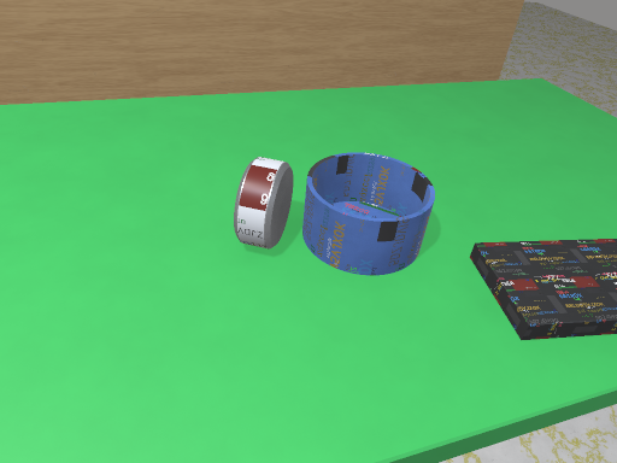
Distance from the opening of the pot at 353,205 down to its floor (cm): 6.0
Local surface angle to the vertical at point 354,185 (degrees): 0
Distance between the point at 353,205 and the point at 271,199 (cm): 14.7
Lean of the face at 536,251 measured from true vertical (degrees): 90
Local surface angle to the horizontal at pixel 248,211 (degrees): 69
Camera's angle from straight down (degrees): 53
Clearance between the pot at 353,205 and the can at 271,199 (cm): 1.5
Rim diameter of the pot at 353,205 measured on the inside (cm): 11.6
